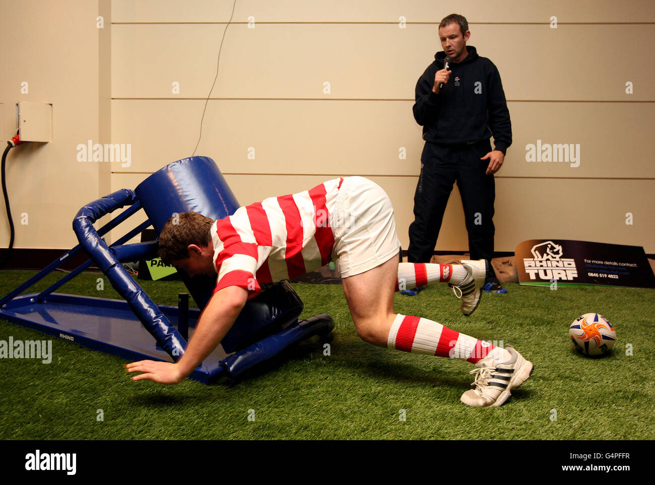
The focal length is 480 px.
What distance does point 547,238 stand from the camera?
3748 mm

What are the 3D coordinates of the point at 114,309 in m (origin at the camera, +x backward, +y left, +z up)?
(-2.44, 1.09, -0.34)

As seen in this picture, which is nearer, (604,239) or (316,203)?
(316,203)

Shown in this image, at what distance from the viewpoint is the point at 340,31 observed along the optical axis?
3703 mm

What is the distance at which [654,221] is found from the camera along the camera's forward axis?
3730mm

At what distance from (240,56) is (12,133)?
179 centimetres

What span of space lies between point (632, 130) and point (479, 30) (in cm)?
140

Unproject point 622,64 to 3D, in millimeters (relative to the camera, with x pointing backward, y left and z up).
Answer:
(-3650, -2241, 1355)

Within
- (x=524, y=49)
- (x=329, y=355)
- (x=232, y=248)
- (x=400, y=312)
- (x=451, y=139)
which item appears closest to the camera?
(x=232, y=248)

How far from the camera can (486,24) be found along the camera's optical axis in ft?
11.9

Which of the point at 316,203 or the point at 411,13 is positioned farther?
the point at 411,13

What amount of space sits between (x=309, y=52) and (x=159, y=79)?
1194mm

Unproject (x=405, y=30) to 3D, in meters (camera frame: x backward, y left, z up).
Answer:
(-3.68, -0.60, 1.63)

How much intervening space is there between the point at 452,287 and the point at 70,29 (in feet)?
10.9

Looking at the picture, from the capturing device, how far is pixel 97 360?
1.87 metres

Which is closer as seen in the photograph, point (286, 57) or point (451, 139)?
point (451, 139)

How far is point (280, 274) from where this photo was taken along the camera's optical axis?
1.66 meters

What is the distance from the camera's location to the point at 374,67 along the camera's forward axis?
12.2ft

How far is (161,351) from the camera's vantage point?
6.14 feet

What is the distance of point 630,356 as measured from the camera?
1.92 m

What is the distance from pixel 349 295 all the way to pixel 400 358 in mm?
469

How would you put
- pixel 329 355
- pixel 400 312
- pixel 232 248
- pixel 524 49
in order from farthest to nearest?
pixel 524 49, pixel 400 312, pixel 329 355, pixel 232 248

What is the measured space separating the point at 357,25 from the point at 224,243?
111 inches
